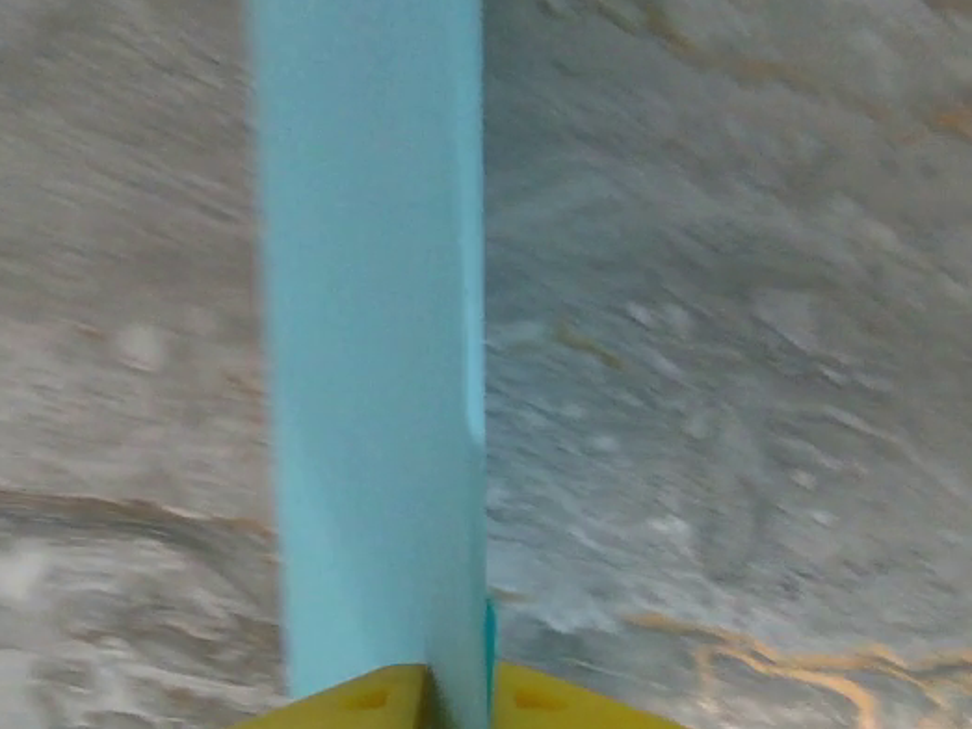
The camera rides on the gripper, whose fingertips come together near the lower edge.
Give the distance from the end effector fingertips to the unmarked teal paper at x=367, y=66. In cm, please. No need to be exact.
about 10 cm
